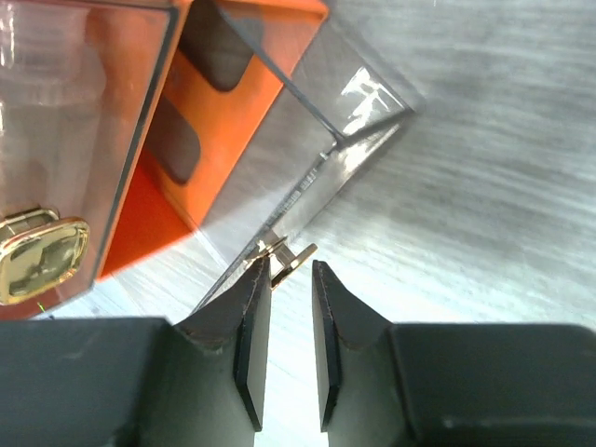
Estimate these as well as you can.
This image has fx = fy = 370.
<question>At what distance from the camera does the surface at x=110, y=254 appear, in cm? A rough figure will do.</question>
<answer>About 20 cm from the camera.</answer>
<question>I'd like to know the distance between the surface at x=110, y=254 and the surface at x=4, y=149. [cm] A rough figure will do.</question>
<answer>It's about 12 cm.</answer>
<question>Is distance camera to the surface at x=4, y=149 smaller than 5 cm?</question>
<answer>No</answer>
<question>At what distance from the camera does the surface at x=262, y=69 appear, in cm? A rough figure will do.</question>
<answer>It's about 17 cm away.</answer>
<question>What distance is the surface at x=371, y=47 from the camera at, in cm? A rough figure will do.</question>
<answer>About 14 cm.</answer>
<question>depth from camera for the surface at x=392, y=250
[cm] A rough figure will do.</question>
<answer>Roughly 17 cm.</answer>
